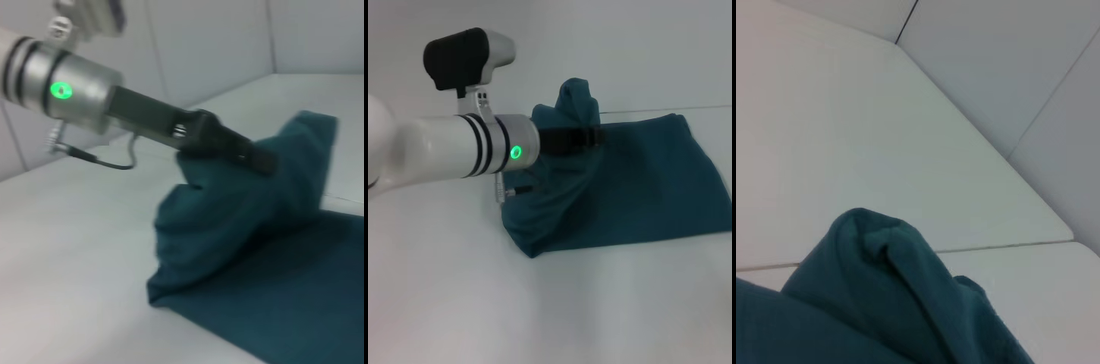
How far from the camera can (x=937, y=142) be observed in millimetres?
720

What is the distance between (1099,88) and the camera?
71.5 centimetres

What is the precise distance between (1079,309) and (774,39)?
57.0 centimetres

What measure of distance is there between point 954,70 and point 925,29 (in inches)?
5.04

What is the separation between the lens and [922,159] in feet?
2.11

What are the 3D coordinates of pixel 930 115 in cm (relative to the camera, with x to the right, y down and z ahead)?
(2.2, -11.5, 79.8)

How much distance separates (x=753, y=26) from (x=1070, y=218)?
1.873 feet

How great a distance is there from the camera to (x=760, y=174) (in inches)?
17.22

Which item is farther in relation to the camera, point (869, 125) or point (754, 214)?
point (869, 125)

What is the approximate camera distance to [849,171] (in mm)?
523

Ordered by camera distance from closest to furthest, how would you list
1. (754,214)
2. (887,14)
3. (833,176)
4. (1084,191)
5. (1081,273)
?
1. (754,214)
2. (833,176)
3. (1081,273)
4. (1084,191)
5. (887,14)

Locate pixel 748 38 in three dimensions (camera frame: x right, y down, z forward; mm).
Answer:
(-241, -205, 665)

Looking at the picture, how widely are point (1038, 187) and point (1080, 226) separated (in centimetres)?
9.4

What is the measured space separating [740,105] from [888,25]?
0.56 m

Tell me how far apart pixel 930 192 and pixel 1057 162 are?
280 mm

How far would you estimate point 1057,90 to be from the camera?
2.509 feet

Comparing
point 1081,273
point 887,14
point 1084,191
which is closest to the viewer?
point 1081,273

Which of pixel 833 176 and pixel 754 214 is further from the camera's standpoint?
pixel 833 176

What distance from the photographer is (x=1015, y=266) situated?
0.55 meters

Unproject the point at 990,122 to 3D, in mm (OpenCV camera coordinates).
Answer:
(134, -111, 858)

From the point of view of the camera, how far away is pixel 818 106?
1.999 feet

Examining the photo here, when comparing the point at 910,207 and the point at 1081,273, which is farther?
the point at 1081,273

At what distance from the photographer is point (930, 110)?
0.82 meters
